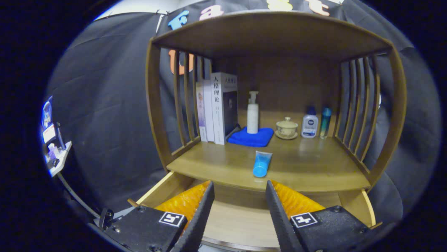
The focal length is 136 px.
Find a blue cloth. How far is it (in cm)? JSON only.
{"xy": [251, 138], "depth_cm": 47.1}
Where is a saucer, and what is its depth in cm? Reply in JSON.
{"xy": [289, 138], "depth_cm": 47.4}
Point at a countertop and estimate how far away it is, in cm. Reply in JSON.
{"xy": [307, 165], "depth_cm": 31.0}
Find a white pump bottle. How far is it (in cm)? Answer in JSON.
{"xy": [253, 113], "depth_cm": 50.4}
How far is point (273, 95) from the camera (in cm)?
50.5
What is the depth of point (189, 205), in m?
0.09
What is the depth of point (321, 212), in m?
0.06
